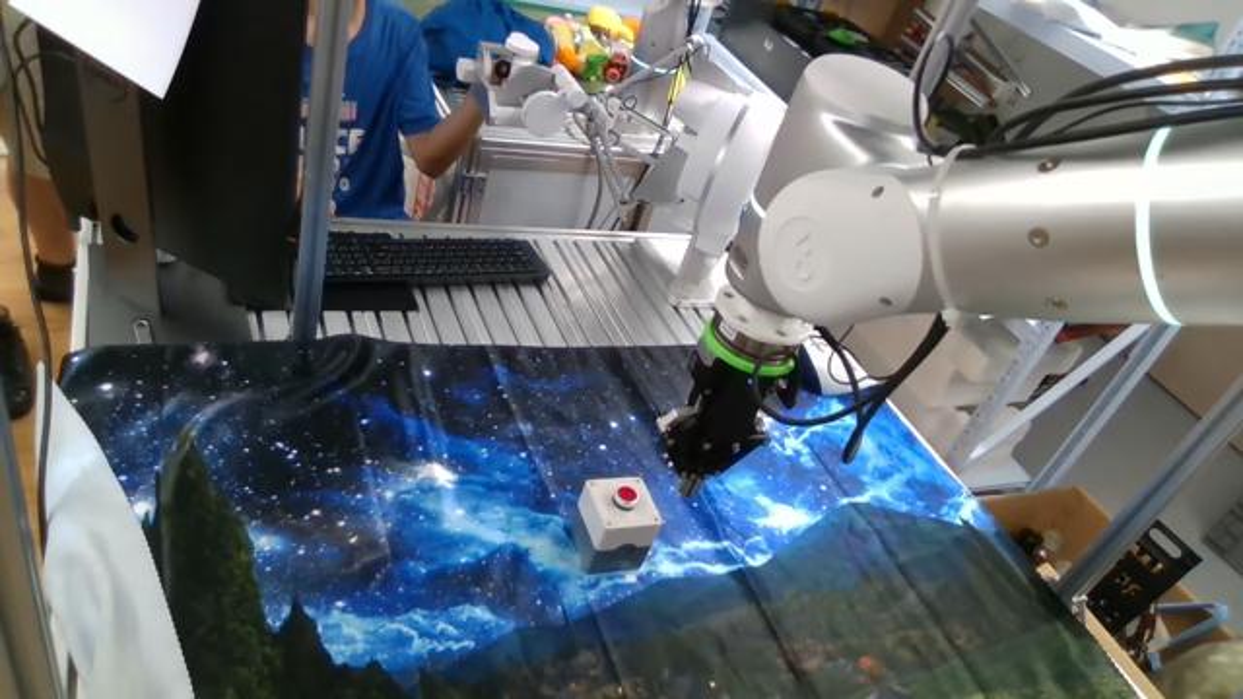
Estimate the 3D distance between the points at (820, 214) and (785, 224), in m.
0.028
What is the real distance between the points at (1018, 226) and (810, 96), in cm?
25.1
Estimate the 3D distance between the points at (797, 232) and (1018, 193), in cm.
13.7
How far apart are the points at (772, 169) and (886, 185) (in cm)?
19.8
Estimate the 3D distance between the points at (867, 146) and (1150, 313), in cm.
23.6
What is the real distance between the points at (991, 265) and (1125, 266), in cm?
6.5
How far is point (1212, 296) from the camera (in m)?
0.391
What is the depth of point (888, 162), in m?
0.585
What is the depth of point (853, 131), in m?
0.617
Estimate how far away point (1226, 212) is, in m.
0.372
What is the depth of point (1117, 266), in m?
0.412
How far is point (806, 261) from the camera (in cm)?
54.5
